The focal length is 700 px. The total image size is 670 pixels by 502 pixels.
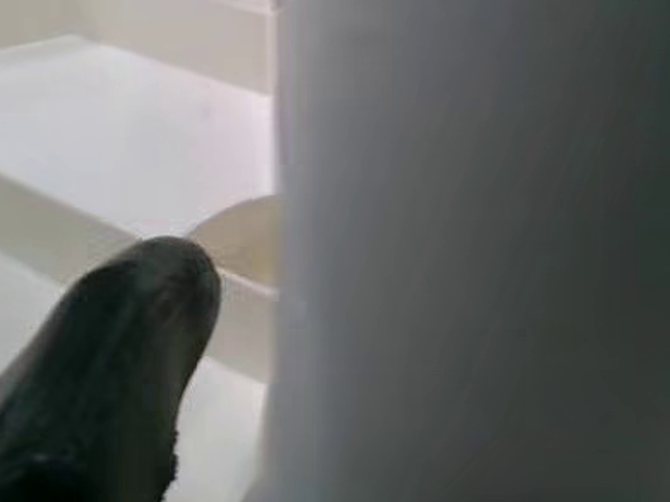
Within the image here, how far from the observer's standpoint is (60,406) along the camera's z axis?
0.062m

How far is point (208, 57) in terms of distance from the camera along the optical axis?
0.831 feet

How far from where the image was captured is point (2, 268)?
16.5 cm

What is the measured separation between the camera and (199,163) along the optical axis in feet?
0.701

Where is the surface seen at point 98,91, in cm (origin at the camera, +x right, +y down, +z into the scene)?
(-8.6, -5.8, 24.3)

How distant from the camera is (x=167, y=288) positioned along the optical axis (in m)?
0.082

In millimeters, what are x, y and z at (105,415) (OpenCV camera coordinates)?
(-21, 15, 65)

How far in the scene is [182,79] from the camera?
25.4 cm

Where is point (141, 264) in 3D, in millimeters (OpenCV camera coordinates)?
(-24, 2, 84)

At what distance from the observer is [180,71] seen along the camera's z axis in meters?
0.258

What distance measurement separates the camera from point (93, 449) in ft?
0.205

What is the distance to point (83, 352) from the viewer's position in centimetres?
6.7
